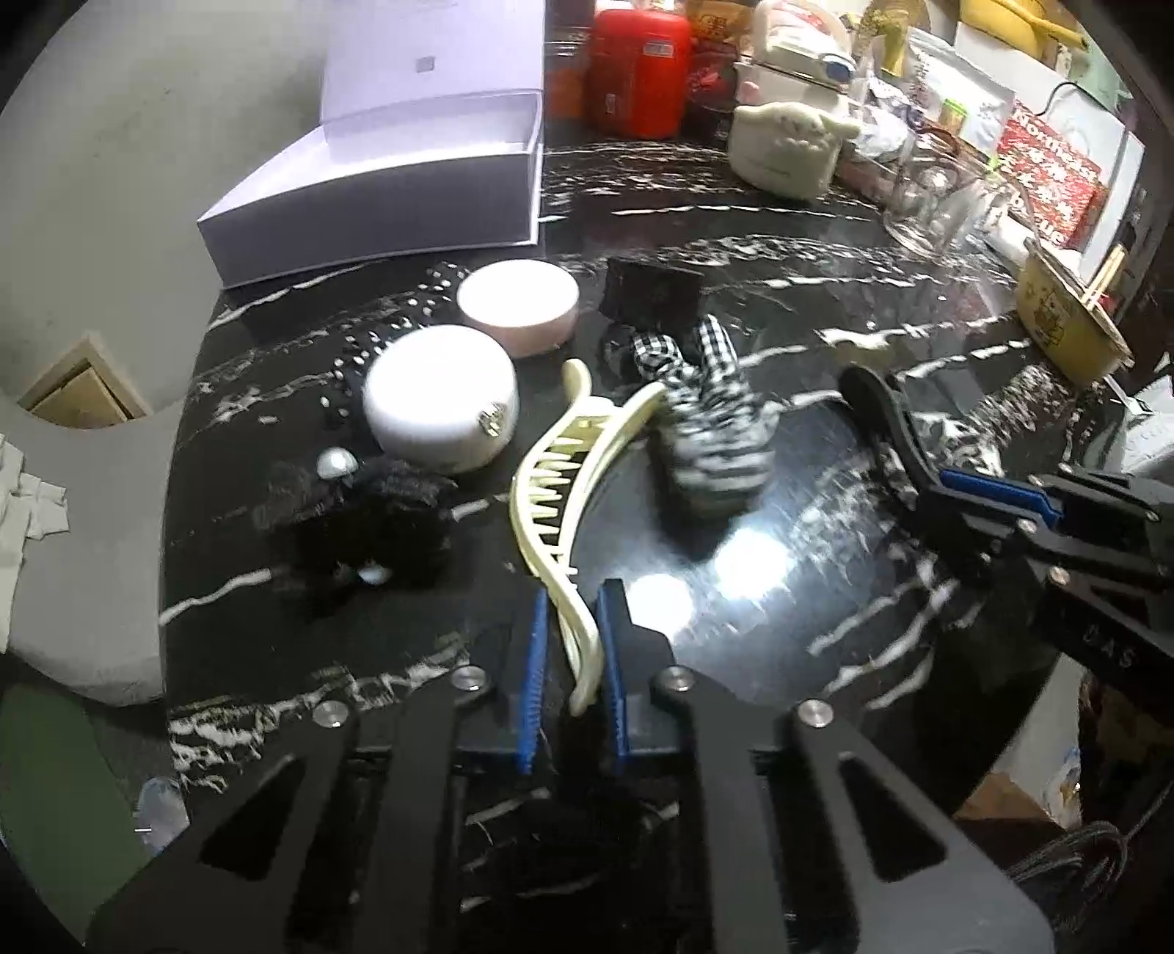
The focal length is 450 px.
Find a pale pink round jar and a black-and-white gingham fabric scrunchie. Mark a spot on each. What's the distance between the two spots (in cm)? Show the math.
Pale pink round jar: pixel (517, 296), depth: about 17.5 cm
Black-and-white gingham fabric scrunchie: pixel (708, 434), depth: about 13.4 cm
Offset in the image plane: about 8.8 cm
Depth offset = 17.5 - 13.4 = 4.1 cm
Distance = sqrt(offset in the image plane^2 + depth offset^2) = sqrt(8.8^2 + 4.1^2) = 9.7 cm
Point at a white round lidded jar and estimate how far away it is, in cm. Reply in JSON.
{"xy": [439, 404], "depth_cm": 12.5}
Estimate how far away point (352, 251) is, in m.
0.227
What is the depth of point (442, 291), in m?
0.180
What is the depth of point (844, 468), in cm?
15.9
